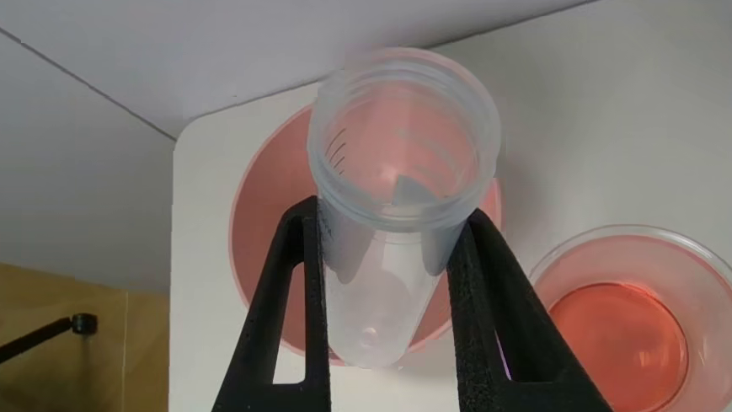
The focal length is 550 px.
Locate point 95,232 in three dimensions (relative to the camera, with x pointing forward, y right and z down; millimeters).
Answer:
(667, -341, 34)

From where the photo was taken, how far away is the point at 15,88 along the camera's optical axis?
372 mm

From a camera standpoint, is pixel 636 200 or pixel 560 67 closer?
pixel 636 200

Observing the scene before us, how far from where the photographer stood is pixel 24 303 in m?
1.51

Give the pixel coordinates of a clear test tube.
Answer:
(386,296)

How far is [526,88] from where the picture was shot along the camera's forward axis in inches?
13.92

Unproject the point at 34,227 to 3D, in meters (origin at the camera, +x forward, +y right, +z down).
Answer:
(0.624, -0.395, 0.025)

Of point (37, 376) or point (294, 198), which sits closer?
point (294, 198)

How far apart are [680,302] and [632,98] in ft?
0.40

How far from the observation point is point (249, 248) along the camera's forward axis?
1.023ft

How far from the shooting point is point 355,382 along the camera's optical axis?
1.101ft

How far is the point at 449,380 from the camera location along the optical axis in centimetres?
31.8

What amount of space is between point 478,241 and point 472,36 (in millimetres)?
298

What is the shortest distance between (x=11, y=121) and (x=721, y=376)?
1.560 ft

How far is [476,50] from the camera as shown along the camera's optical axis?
0.37m

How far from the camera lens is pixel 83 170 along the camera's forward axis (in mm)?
502

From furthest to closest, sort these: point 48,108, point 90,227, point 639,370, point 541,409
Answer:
point 90,227 → point 48,108 → point 639,370 → point 541,409

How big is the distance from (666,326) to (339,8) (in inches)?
10.17
